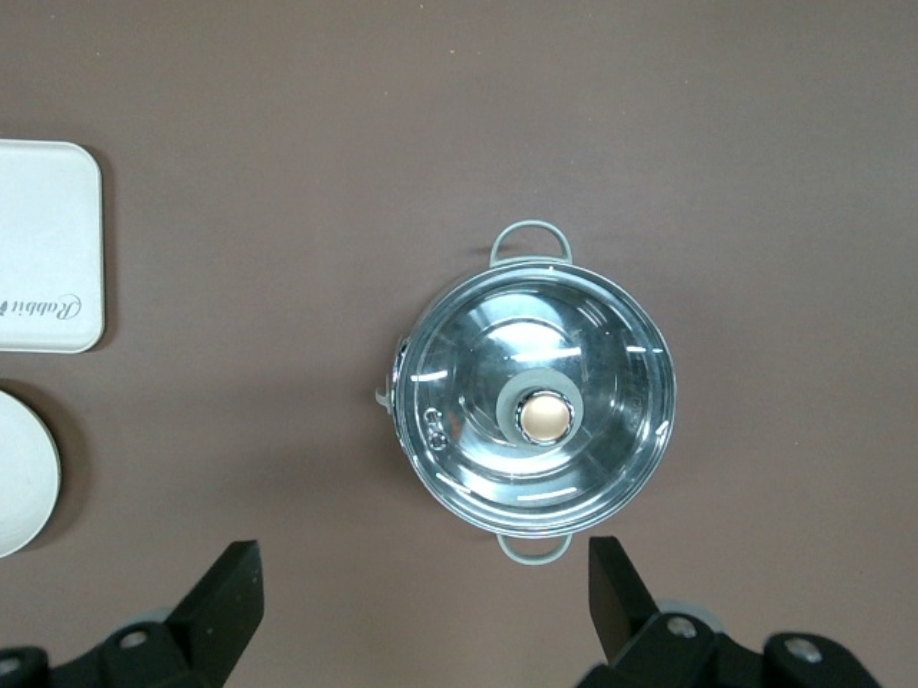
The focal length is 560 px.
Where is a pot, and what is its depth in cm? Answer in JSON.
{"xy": [527, 397], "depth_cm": 43.1}
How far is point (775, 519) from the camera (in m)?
0.62
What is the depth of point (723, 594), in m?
0.63
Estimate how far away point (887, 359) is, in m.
0.61
